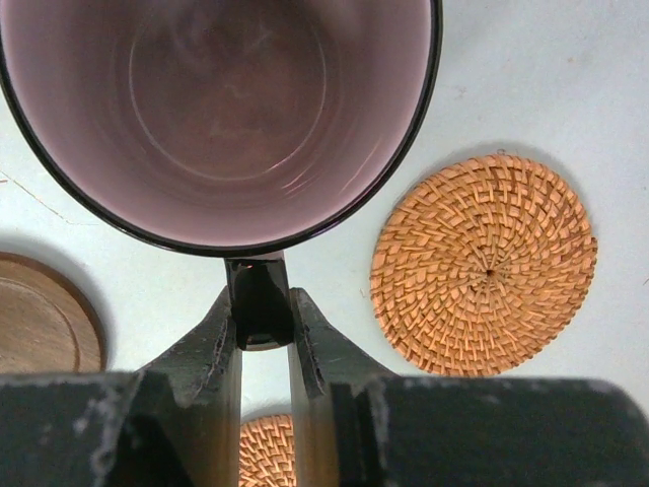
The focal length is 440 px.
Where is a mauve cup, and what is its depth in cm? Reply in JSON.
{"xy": [219, 116], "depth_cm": 14.5}
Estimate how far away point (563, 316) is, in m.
0.21
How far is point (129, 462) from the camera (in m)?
0.04
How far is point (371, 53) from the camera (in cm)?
11.0
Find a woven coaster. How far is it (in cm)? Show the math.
Position in the image: (485, 258)
Edge pixels: (391, 344), (569, 188)
Apparent size = sqrt((569 - 391)^2 + (344 - 188)^2) = 237 px
Physical size: about 10.5 cm
Distance = focal length * physical size / apparent size = 440 * 10.5 / 237 = 19.5 cm
